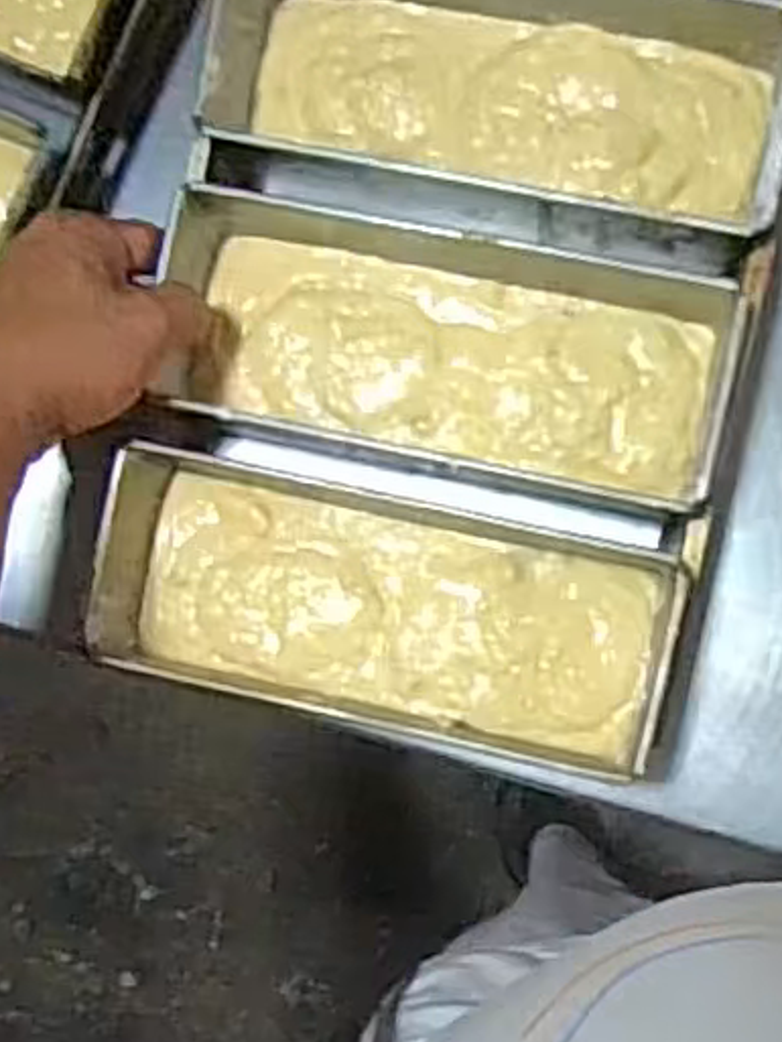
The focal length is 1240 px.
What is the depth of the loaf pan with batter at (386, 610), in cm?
55.3
